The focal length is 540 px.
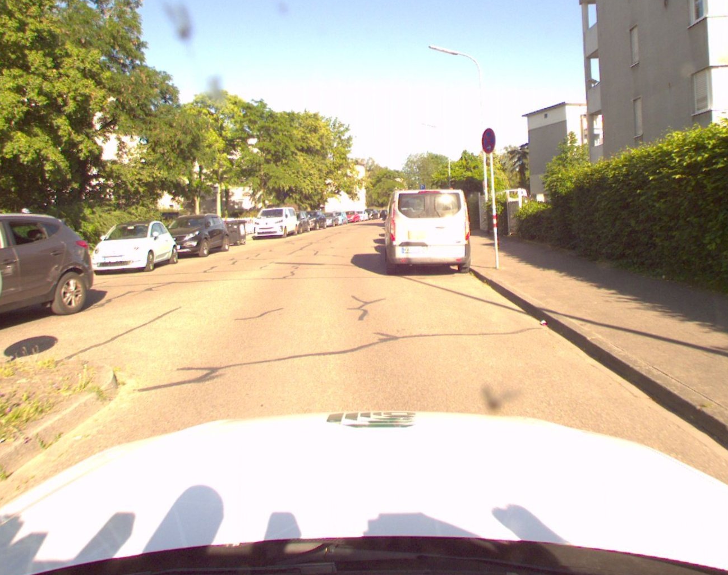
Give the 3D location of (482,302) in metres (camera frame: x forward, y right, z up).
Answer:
(8.85, 1.87, -0.20)

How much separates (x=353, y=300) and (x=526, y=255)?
23.2 ft

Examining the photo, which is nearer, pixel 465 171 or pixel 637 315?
pixel 637 315

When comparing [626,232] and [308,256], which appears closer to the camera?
[626,232]

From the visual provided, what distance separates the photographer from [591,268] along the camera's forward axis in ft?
37.0

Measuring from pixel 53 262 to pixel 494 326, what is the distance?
6802 mm

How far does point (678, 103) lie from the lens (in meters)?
17.1

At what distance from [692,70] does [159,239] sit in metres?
17.4

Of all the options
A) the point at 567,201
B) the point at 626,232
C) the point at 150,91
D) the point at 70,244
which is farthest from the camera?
the point at 150,91

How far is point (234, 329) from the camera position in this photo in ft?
24.2

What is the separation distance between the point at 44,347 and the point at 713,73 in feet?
58.8

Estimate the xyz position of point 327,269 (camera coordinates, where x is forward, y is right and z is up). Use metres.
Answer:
(14.13, -0.98, 0.51)

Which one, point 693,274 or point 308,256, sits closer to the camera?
point 693,274

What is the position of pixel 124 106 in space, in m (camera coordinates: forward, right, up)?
(25.43, -11.72, 8.67)

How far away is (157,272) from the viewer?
608 inches

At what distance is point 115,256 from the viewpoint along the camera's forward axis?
15.0 m

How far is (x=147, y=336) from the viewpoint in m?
7.04

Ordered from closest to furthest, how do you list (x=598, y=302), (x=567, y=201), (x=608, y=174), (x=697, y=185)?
(x=598, y=302) < (x=697, y=185) < (x=608, y=174) < (x=567, y=201)

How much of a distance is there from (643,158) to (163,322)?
9.07 m

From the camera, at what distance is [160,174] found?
79.8 feet

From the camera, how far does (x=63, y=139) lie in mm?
16882

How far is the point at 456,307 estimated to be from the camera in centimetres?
851

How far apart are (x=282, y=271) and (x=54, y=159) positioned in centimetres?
874
